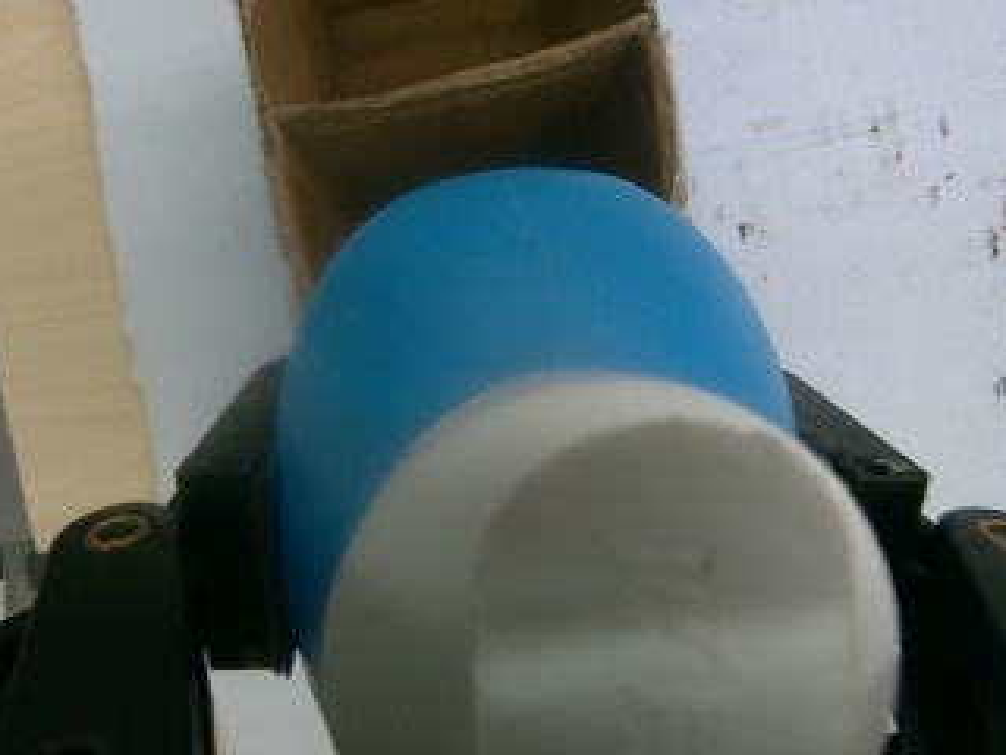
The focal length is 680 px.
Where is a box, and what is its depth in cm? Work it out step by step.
Location: (422, 89)
Edge pixels: (268, 153), (667, 81)
Apparent span = √((667 - 268)² + (153 - 81)²) = 405 px
Real span ≈ 9.6 cm
Depth = focal length · real span / apparent span = 680 · 9.6 / 405 = 16.1 cm
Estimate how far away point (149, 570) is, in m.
0.066
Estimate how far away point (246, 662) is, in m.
0.082
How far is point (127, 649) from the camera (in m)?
0.057
